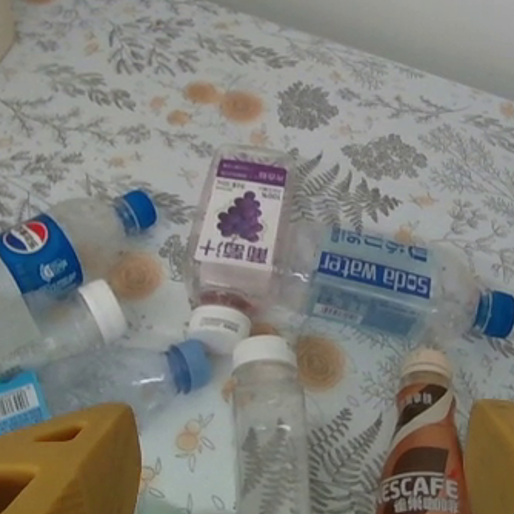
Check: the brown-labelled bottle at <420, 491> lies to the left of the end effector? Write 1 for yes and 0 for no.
0
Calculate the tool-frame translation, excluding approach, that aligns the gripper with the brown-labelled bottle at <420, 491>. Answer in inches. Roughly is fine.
3 in to the right; 8 in down
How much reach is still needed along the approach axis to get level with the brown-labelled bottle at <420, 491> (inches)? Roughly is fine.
6 in
